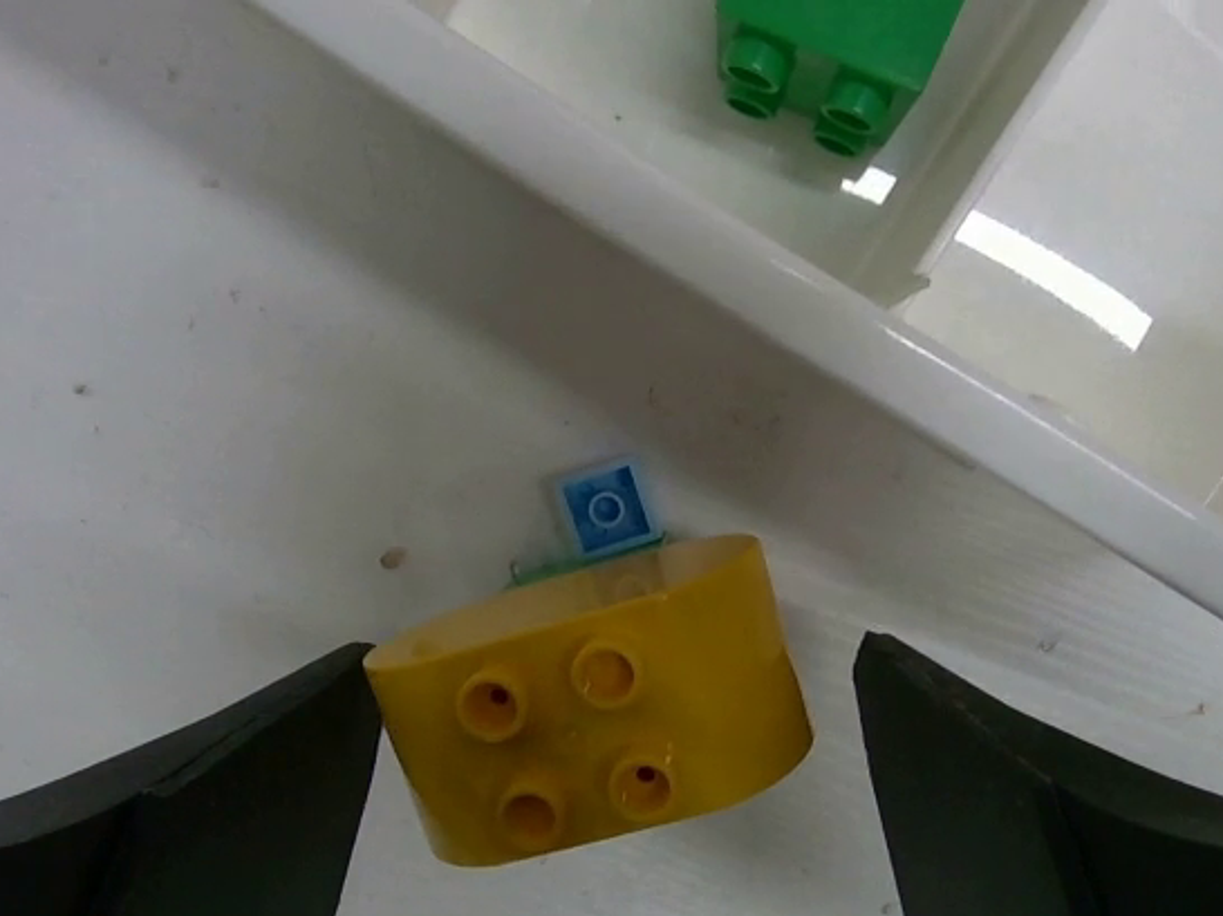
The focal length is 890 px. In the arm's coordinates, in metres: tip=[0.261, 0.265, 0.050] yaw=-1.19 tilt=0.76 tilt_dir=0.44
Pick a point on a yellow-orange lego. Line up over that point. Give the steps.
Yellow-orange lego: pixel (608, 699)
Going straight down, the gripper lands at: (618, 658)
Gap right in the image: about 0.002 m
Gap up in the image: about 0.002 m
Image right, in the arm's axes = (cos(yaw), sin(yaw)) = (cos(-1.19), sin(-1.19)) = (0.372, -0.928)
Image up, in the arm's axes = (-sin(yaw), cos(yaw)) = (0.928, 0.372)
Move = gap right * image right + gap up * image up = 0.002 * (0.372, -0.928) + 0.002 * (0.928, 0.372) = (0.003, -0.001) m
New position = tip + move = (0.261, 0.265) + (0.003, -0.001) = (0.264, 0.264) m
Distance to move = sqrt(0.003^2 + (-0.001)^2) = 0.003 m
Lined up before the move (within 0.02 m)? 0.003 < 0.02, so yes
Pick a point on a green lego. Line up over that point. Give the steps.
Green lego: pixel (847, 66)
Going straight down, the gripper lands at: (618, 658)
Gap right in the image: about 0.035 m
Gap up in the image: about 0.087 m
Image right, in the arm's axes = (cos(yaw), sin(yaw)) = (cos(-1.19), sin(-1.19)) = (0.372, -0.928)
Image up, in the arm's axes = (-sin(yaw), cos(yaw)) = (0.928, 0.372)
Move = gap right * image right + gap up * image up = 0.035 * (0.372, -0.928) + 0.087 * (0.928, 0.372) = (0.094, 0.000) m
New position = tip + move = (0.261, 0.265) + (0.094, 0.000) = (0.355, 0.265) m
Distance to move = sqrt(0.094^2 + 0.000^2) = 0.094 m
Lined up before the move (within 0.02 m)? 0.094 >= 0.02, so no
